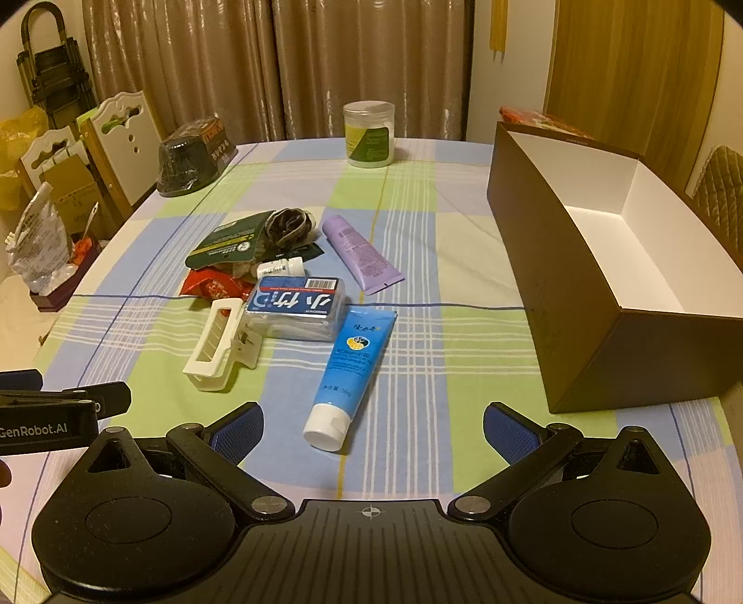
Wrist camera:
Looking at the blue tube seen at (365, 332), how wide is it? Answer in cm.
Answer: 3.4 cm
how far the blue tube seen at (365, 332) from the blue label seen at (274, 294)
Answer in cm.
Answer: 8.7 cm
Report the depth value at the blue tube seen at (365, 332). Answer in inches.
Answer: 11.5 in
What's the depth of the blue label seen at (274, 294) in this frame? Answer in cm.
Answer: 29.8 cm
